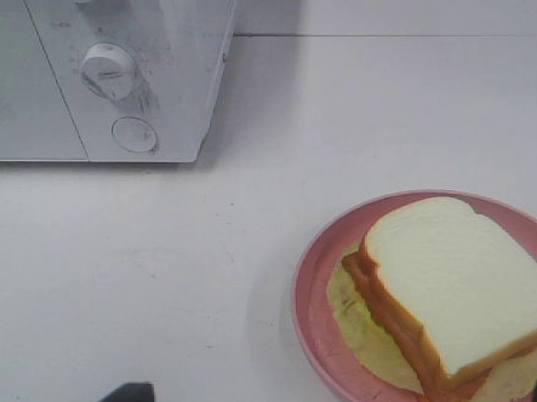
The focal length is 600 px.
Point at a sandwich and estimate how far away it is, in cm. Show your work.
Location: (467, 305)
Endpoints: (373, 225), (530, 381)
Size in the image = √((530 − 373)² + (381 − 225)²) = 221 px
Actual size ≈ 14.5 cm
Depth = focal length × actual size / size in the image = 600 × 14.5 / 221 = 39.4 cm
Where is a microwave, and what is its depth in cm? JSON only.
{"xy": [63, 79], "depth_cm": 46.1}
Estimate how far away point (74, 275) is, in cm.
46.2
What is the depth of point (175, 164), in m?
0.545
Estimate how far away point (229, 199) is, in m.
0.516
